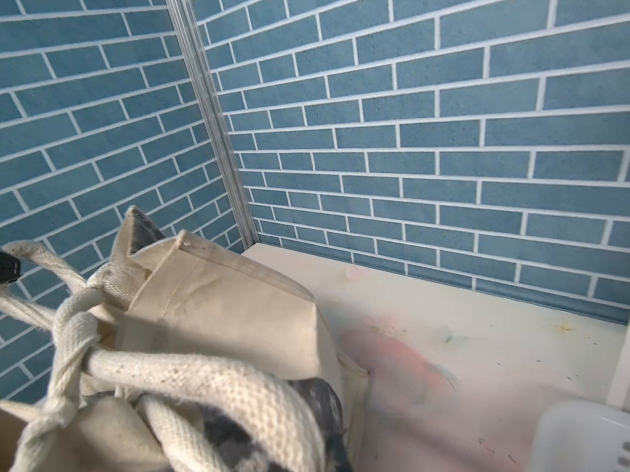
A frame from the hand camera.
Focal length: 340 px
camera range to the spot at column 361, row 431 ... 387 mm.
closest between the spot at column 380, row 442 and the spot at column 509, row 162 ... The spot at column 380, row 442.
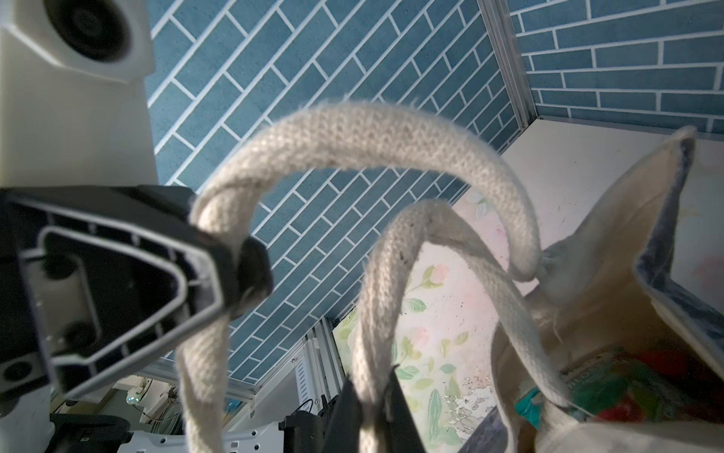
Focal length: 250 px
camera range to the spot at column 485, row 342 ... 428 mm.
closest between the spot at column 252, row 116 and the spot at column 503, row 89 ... The spot at column 252, row 116.
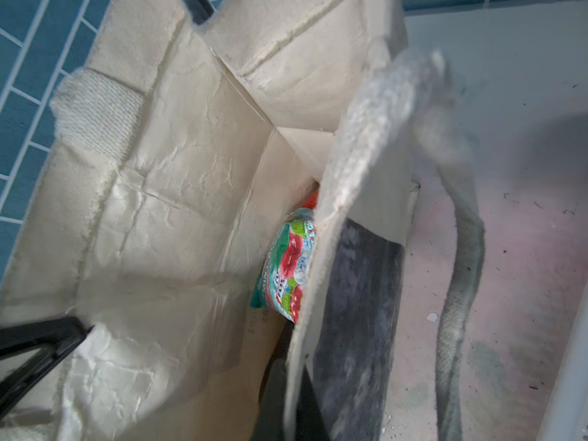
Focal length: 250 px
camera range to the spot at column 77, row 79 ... 114 mm.
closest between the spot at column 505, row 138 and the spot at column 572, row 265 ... The spot at column 572, row 265.
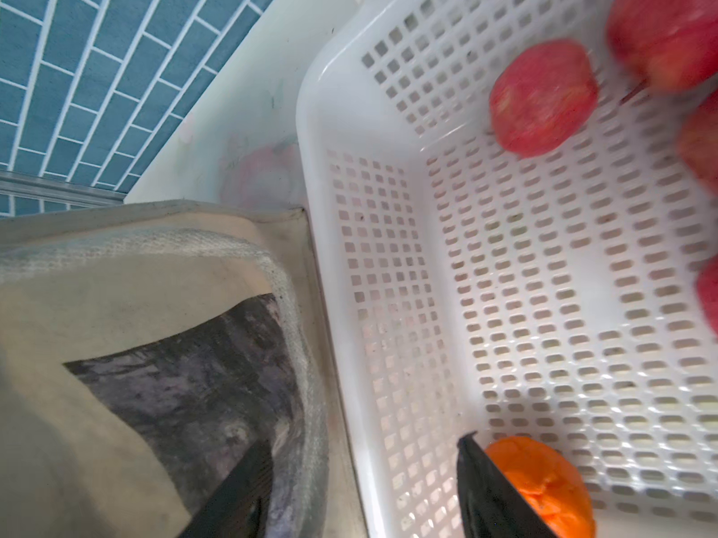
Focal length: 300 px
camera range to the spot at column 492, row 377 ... 226 mm.
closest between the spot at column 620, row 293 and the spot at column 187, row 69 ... The spot at column 620, row 293.
